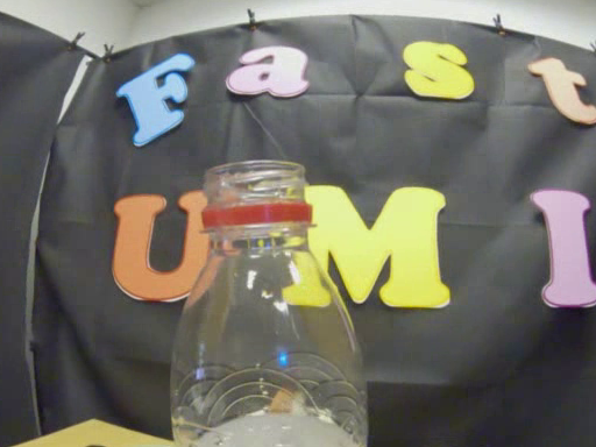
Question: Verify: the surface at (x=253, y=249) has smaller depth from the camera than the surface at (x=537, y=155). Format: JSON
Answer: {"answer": true}

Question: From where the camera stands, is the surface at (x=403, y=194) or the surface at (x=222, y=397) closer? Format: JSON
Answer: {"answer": "surface at (x=222, y=397)"}

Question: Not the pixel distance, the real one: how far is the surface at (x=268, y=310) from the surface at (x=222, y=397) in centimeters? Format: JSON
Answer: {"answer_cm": 2.8}

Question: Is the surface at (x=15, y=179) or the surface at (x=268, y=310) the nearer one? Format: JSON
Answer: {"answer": "surface at (x=268, y=310)"}

